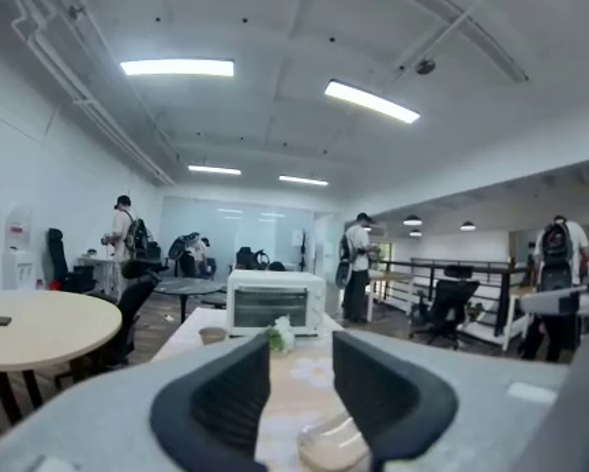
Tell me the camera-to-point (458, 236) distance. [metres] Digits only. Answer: 6.54
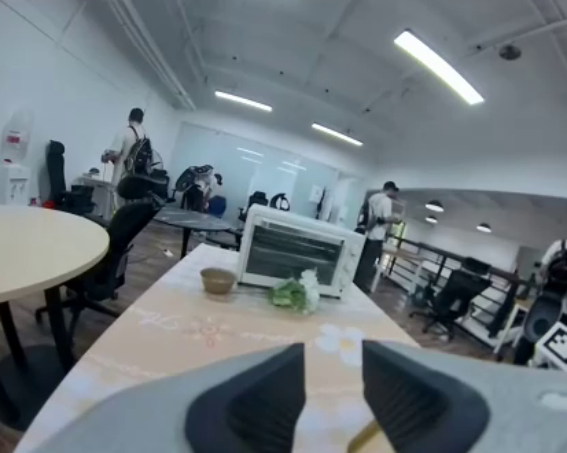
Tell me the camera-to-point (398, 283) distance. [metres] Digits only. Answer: 3.69
